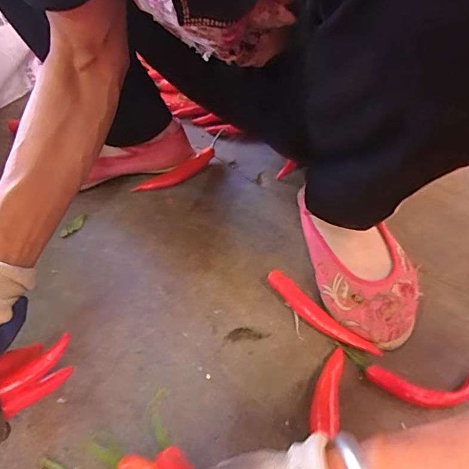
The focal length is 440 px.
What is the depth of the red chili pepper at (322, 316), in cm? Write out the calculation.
Opposite edges: (271, 270), (379, 355)
Physical size ≈ 13.1 cm
Size in the image = √((379 − 271)² + (355 − 270)²) = 137 px
Distance = focal length × physical size / size in the image = 440 × 13.1 / 137 = 42.1 cm
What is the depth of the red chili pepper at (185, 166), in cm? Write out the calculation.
Opposite edges: (132, 190), (223, 130)
Physical size ≈ 14.8 cm
Size in the image = √((223 − 132)² + (190 − 130)²) = 109 px
Distance = focal length × physical size / size in the image = 440 × 14.8 / 109 = 59.7 cm
